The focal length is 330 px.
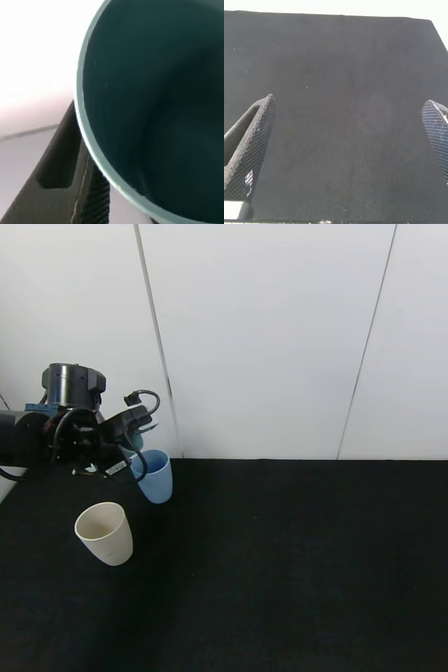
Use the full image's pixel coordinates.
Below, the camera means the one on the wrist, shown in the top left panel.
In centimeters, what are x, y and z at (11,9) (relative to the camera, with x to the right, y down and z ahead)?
(-8.1, -8.5, 29.1)

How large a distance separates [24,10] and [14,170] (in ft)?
0.66

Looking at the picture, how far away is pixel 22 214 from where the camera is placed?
0.271 feet

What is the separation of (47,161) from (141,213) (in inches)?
14.16

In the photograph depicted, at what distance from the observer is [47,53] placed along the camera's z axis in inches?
13.56

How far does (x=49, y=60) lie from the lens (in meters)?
0.35

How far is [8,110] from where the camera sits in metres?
0.39

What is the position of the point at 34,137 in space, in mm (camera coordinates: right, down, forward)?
(-96, 32, 449)

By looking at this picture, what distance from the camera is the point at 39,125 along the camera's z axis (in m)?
0.45

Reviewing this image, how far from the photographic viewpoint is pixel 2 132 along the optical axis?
0.42m

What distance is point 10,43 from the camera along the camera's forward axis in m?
0.32

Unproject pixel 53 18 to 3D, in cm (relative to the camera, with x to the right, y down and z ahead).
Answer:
(-5.1, -8.6, 31.3)

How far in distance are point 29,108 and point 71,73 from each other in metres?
0.07

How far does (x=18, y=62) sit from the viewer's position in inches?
13.34

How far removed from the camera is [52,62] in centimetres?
35.7
